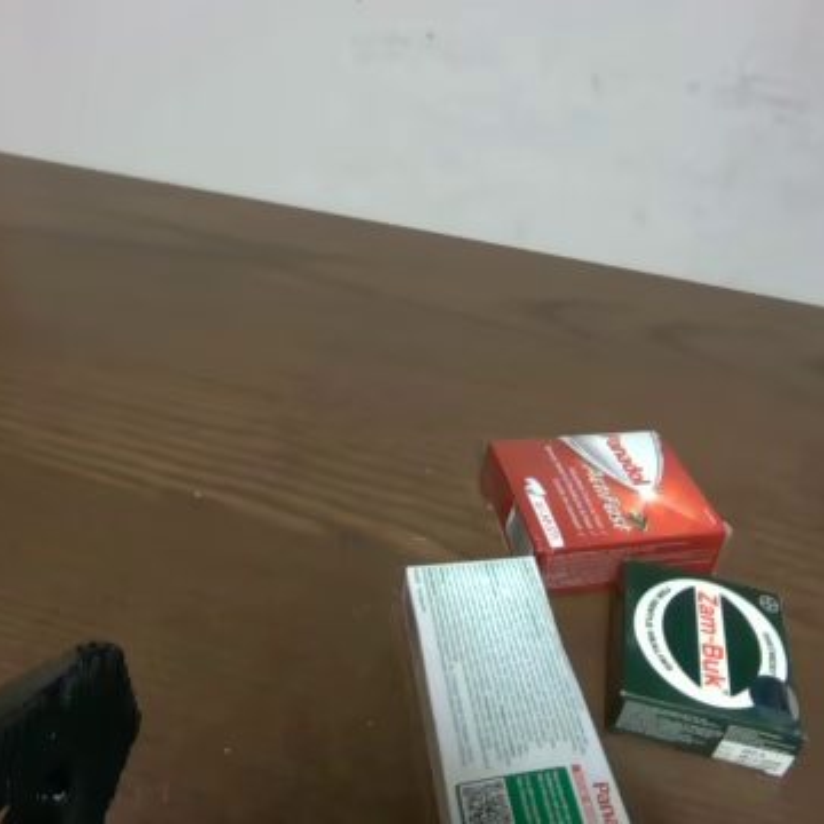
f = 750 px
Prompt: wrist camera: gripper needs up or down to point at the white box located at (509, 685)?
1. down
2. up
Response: 1

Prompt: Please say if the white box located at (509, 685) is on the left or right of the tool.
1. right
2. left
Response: 1

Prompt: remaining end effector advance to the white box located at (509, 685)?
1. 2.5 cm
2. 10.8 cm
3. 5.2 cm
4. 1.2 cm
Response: 2

